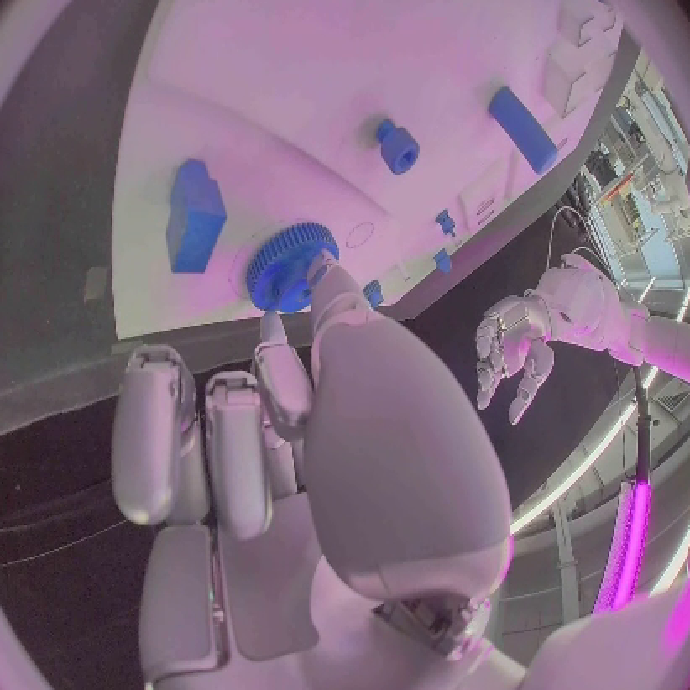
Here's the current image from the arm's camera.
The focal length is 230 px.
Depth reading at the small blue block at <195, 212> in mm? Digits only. 49
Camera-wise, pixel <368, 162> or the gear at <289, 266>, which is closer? pixel <368, 162>
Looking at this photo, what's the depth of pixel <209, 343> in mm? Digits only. 170
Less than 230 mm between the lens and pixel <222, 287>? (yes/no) yes
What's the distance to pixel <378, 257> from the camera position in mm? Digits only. 209
